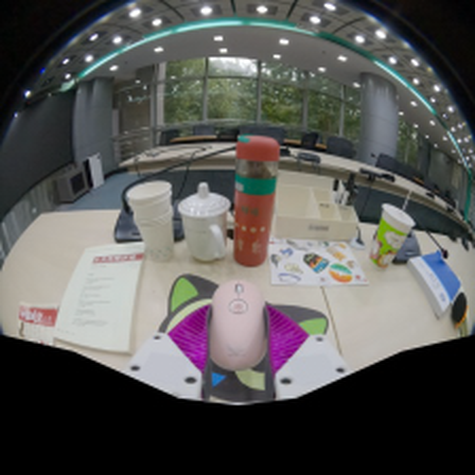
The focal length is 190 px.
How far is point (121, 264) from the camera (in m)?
0.31
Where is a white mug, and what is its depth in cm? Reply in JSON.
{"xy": [204, 223], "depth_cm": 28.5}
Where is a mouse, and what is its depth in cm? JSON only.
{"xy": [238, 329], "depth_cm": 12.8}
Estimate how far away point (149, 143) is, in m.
3.96
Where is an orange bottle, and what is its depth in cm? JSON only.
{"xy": [255, 200], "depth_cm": 26.9}
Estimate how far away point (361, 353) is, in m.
0.18
